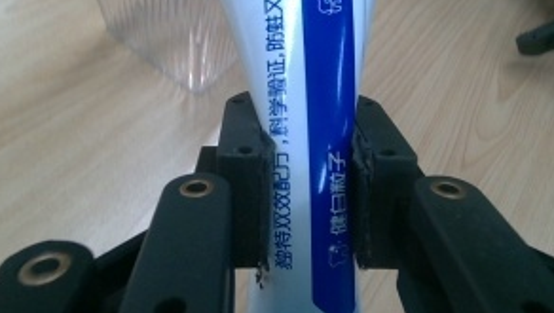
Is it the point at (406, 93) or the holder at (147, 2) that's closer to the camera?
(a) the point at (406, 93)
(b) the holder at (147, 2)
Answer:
(b)
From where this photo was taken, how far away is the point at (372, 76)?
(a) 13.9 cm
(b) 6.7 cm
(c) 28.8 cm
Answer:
(c)
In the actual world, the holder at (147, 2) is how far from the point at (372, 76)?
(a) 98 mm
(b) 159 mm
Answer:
(b)
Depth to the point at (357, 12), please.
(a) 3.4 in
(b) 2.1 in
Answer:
(a)
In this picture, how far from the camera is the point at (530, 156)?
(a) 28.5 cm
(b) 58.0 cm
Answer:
(a)
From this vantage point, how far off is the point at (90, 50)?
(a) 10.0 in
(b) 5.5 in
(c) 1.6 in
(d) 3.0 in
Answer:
(a)
